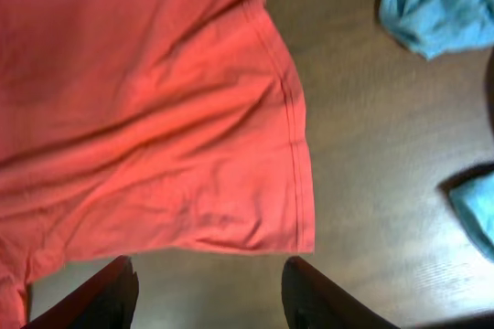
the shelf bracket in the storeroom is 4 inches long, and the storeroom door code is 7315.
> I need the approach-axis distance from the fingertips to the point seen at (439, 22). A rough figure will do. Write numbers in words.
Twenty-one centimetres
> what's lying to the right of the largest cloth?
some light blue fabric
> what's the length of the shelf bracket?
the shelf bracket is 4 inches long.
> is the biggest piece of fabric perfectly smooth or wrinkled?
wrinkled
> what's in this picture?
a big red cloth is spread on a greyish-brown surface with some light blue fabric off to the right and two dark gripper fingers at the bottom.
